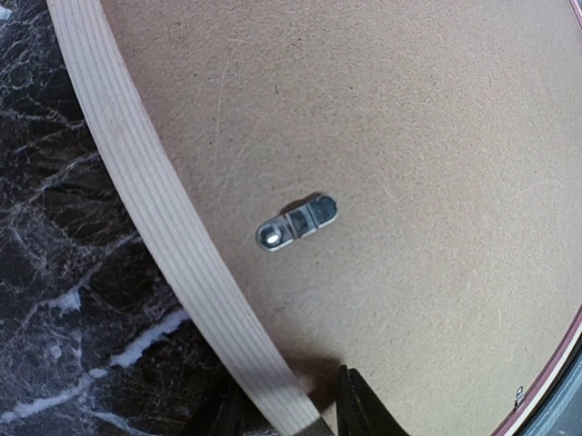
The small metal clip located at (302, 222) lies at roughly 95 mm from the camera.
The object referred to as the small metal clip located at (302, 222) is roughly 27 mm long.
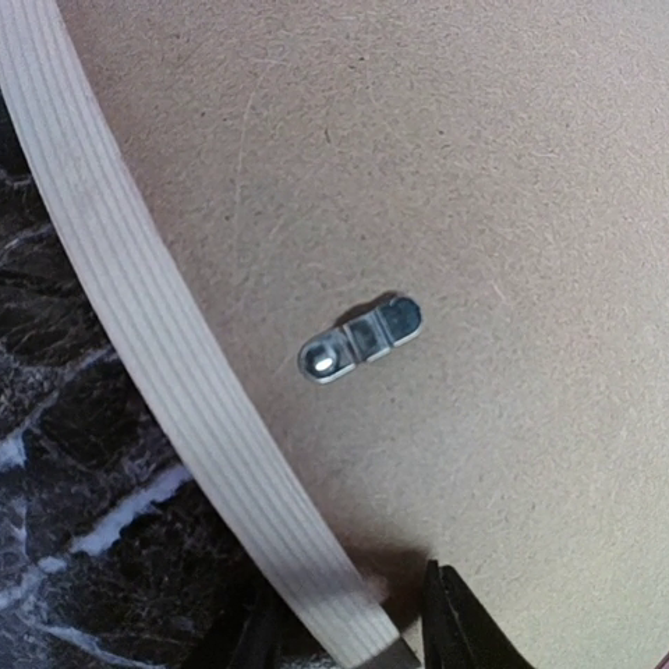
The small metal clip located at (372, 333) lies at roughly 96 mm from the camera.
